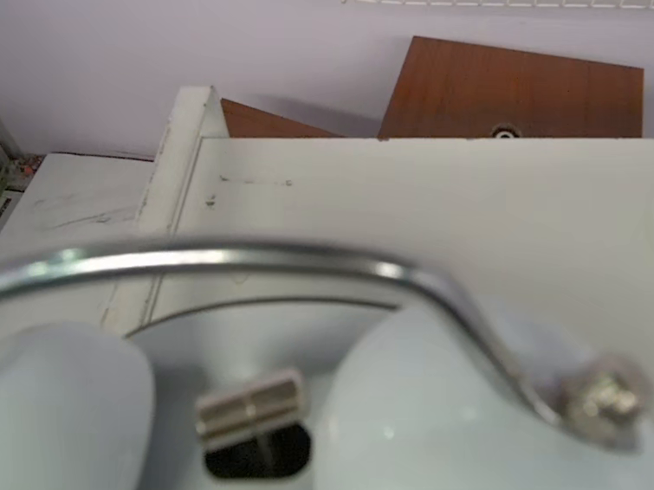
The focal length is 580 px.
Tell me the distance between the camera and the point at (482, 64).
38.9 centimetres
Which is at a greater distance from the camera, the point at (60, 41) or the point at (450, 214)?
The point at (60, 41)
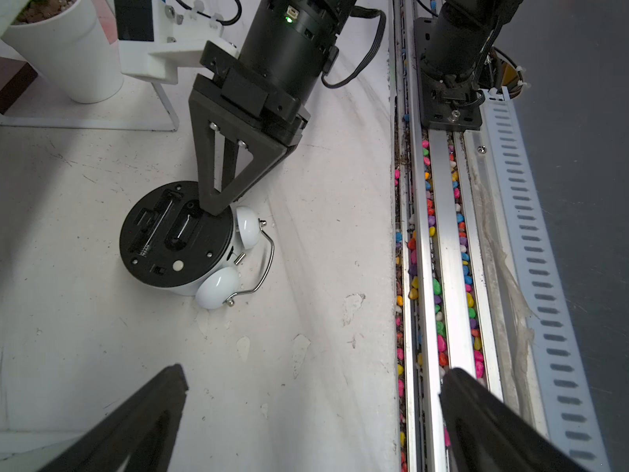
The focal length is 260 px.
Tell me the distance between the camera and the point at (41, 391).
20.8 centimetres
Which is at a greater distance from the camera, the point at (350, 353) or the point at (403, 284)?
The point at (403, 284)
